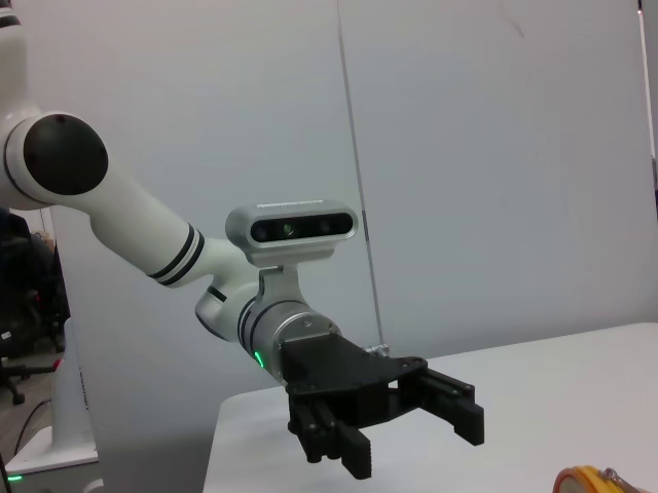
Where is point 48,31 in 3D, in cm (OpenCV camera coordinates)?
(-37.5, -28.3, 82.0)

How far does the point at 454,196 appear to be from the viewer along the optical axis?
905 millimetres

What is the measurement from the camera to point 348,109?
2.862 ft

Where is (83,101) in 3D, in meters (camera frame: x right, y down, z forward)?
(-0.336, -0.196, 0.837)

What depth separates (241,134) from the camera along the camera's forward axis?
863 millimetres

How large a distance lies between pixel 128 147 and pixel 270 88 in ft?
0.69

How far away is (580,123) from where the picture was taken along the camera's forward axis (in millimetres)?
902

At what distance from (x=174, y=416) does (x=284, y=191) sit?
0.36 m

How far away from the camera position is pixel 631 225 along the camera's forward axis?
0.93 metres

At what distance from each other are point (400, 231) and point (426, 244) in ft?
0.14

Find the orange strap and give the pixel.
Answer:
(586, 481)

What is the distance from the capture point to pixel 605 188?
91.7 cm

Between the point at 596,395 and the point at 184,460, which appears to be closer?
the point at 596,395

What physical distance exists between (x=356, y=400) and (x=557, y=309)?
0.62m

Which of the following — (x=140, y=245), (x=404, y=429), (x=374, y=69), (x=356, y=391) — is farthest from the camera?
(x=374, y=69)

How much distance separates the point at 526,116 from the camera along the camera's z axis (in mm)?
896

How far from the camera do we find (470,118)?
89.1 cm

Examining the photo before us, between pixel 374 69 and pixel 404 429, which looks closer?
pixel 404 429
